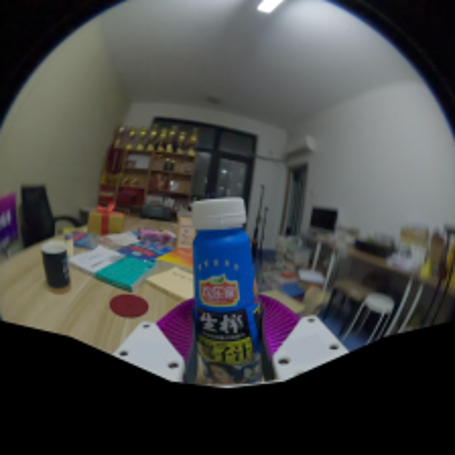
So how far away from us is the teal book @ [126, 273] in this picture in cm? About 41.8 cm from the camera.
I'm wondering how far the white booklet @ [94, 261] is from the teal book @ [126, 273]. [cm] Approximately 14.1 cm.
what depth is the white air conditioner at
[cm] The depth is 289.8 cm.
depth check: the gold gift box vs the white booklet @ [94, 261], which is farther The gold gift box, it's more distant.
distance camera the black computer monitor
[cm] 249.0 cm, roughly.
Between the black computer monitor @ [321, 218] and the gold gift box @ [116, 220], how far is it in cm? That's roughly 265.2 cm.
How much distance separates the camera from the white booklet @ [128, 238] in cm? Its depth is about 73.3 cm.
